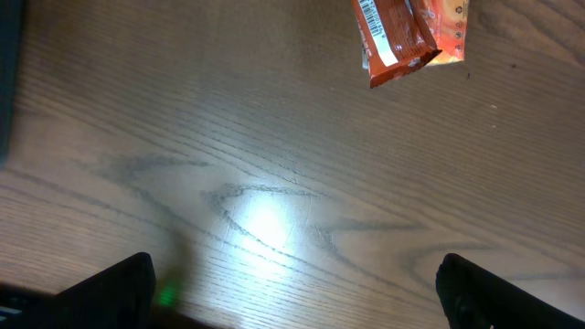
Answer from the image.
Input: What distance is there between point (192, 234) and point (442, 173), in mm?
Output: 253 mm
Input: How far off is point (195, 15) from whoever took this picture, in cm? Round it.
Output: 24 cm
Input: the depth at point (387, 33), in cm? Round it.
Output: 20 cm
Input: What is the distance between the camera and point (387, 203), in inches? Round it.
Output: 11 in
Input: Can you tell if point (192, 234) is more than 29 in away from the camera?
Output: nope
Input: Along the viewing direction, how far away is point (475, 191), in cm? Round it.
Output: 29 cm
